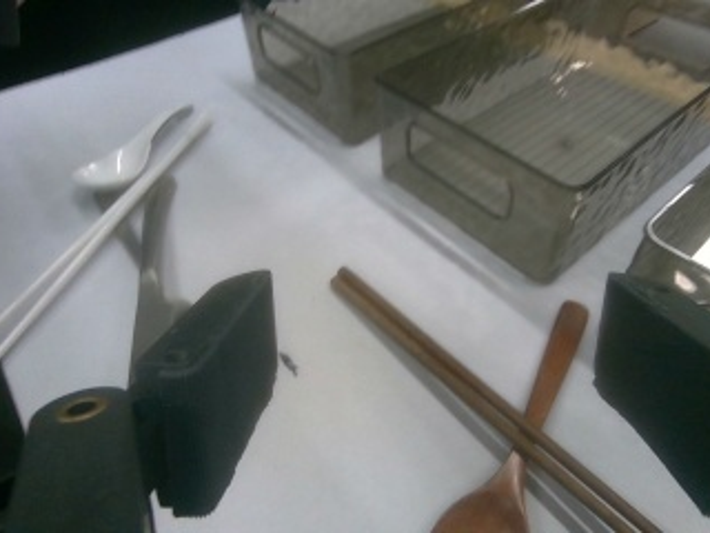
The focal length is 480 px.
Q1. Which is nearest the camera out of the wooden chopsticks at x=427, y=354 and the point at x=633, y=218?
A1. The wooden chopsticks at x=427, y=354

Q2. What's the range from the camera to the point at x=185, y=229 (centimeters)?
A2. Roughly 33.9cm

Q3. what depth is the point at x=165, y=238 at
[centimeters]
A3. Roughly 33.4cm

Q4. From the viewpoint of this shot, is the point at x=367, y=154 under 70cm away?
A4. Yes

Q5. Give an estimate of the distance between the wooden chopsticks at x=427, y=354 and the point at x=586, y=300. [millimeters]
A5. Roughly 102mm

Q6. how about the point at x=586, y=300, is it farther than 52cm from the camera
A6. No

